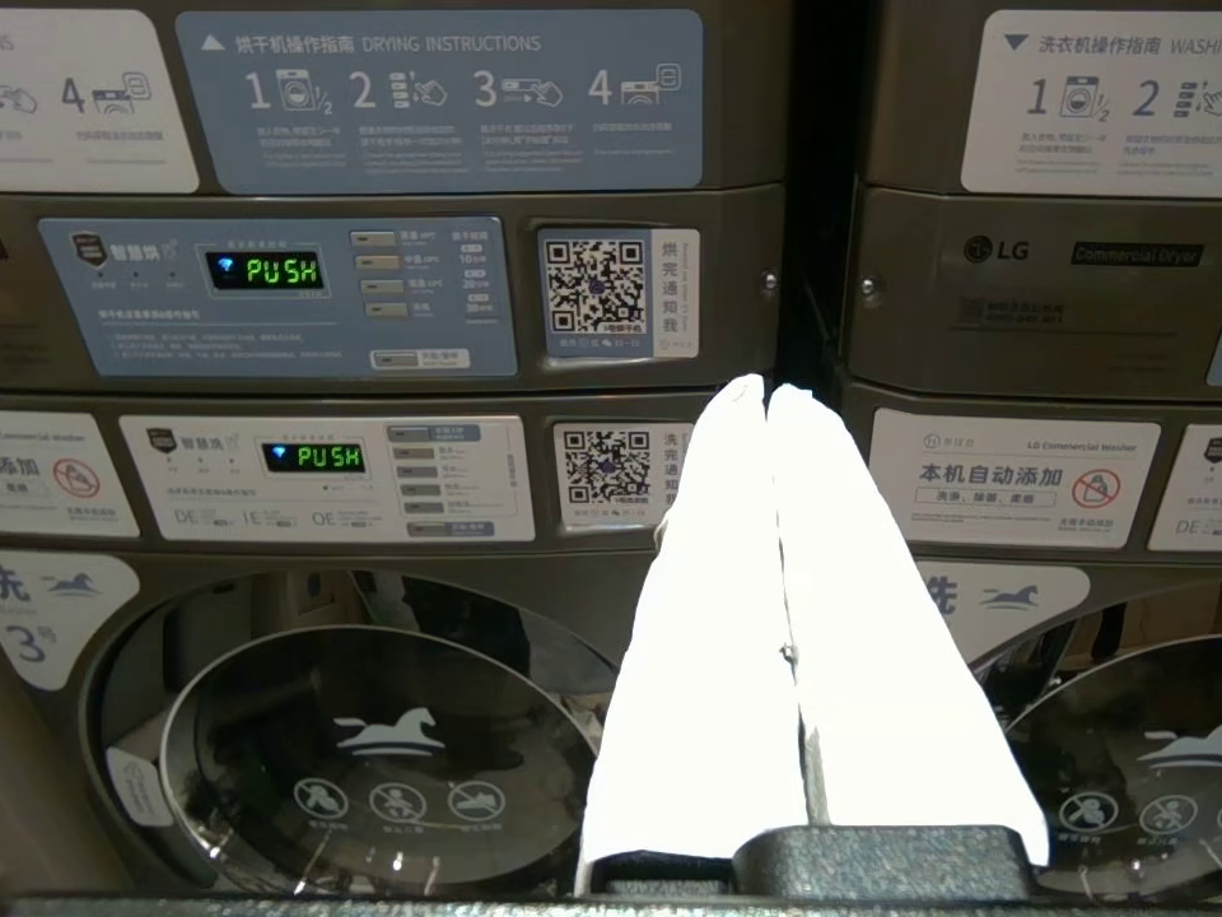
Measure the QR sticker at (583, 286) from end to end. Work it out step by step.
Actual size ≈ 6.4 cm
Opposite edges: (546, 286), (647, 286)
Size in the image = 647 − 546 = 101 px
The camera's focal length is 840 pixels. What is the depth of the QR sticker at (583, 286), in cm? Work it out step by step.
Depth = focal length × actual size / size in the image = 840 × 6.4 / 101 = 53.2 cm
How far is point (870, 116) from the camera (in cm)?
50.6
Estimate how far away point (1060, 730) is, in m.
0.737
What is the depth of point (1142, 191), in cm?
48.4
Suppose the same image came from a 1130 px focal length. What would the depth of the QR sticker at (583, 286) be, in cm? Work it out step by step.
Depth = focal length × actual size / size in the image = 1130 × 6.4 / 101 = 71.6 cm
